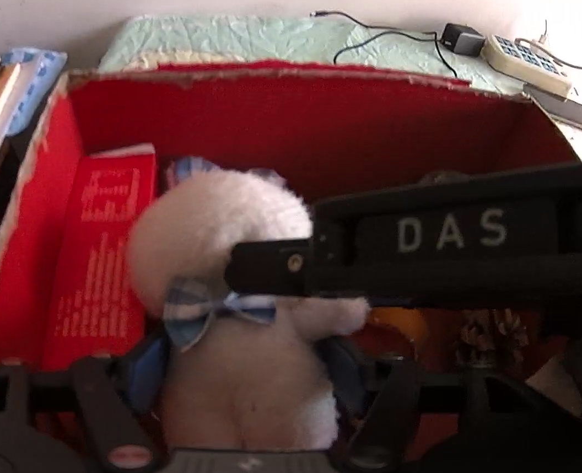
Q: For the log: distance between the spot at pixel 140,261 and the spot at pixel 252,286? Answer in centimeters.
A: 5.2
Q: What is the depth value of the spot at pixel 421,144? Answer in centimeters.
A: 25.8
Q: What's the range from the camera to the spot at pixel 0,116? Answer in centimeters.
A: 36.0
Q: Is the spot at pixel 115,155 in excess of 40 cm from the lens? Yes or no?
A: no
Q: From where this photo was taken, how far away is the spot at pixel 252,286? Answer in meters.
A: 0.123
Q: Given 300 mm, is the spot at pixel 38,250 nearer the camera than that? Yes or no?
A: yes
